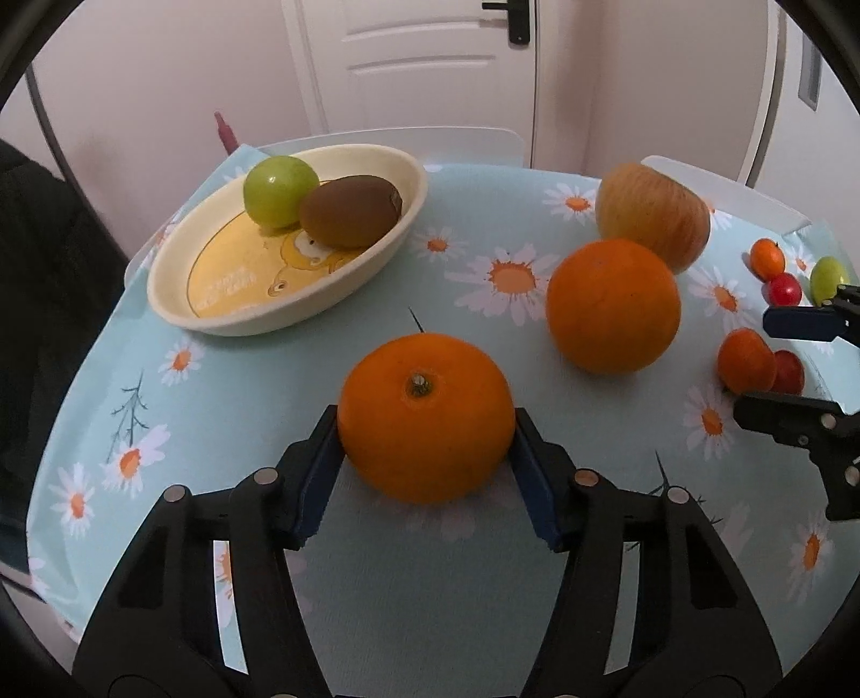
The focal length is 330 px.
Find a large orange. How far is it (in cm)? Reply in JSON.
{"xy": [425, 411], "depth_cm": 8.7}
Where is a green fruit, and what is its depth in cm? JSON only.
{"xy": [279, 182], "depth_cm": 18.4}
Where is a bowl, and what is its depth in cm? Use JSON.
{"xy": [225, 277], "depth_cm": 19.1}
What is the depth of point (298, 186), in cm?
19.1
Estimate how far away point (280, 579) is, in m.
0.044
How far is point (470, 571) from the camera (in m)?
0.090
